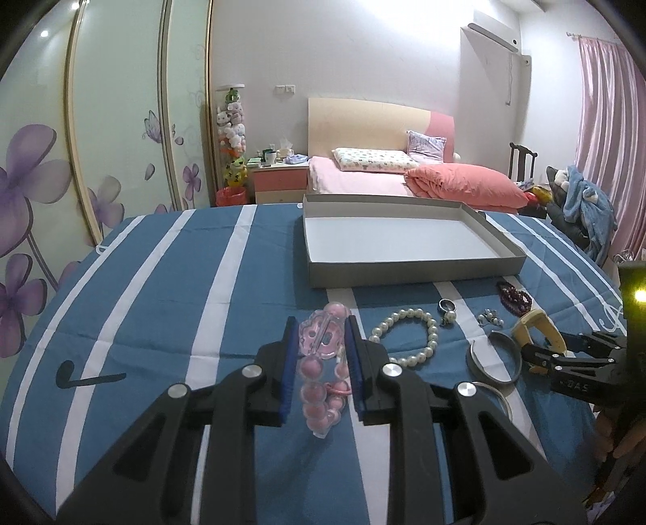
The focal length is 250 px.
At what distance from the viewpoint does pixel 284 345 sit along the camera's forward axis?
9.2 centimetres

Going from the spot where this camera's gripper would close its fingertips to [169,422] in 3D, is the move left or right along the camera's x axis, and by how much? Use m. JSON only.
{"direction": "left", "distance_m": 0.041}

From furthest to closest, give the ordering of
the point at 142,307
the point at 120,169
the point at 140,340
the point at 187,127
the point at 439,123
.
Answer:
the point at 439,123
the point at 187,127
the point at 120,169
the point at 142,307
the point at 140,340

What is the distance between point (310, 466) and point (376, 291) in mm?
190

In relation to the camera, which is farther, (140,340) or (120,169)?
(120,169)

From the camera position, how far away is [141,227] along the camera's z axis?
393mm

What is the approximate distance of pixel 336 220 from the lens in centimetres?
40.9

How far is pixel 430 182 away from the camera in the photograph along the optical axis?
4.199ft

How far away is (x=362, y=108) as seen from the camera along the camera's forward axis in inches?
73.78

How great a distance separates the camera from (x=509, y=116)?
195.9 cm

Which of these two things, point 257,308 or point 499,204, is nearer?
point 257,308

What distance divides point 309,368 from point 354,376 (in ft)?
0.10

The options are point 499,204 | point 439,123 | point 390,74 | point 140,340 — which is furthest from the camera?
point 439,123

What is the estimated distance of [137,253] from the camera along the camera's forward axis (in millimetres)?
319

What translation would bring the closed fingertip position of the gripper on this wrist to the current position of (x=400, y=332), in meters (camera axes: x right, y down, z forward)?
(0.074, 0.031, 0.091)

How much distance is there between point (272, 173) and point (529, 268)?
1861 mm

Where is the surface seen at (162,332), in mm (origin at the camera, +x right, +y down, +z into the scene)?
(-161, 70, 205)

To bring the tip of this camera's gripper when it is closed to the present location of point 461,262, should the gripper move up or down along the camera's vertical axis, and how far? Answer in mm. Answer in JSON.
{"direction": "up", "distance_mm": 36}

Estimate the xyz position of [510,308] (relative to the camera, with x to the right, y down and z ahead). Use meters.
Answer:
(0.235, 0.056, 0.240)

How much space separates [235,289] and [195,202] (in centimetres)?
171.5

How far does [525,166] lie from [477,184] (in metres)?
1.73

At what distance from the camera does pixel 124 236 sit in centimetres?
36.7

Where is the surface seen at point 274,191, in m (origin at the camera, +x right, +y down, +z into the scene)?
(-0.389, -0.585, 1.944)

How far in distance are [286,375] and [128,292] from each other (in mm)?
292

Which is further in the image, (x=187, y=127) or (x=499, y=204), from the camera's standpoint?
(x=187, y=127)

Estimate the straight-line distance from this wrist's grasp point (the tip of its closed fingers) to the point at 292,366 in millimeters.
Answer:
45

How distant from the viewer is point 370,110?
6.198 feet
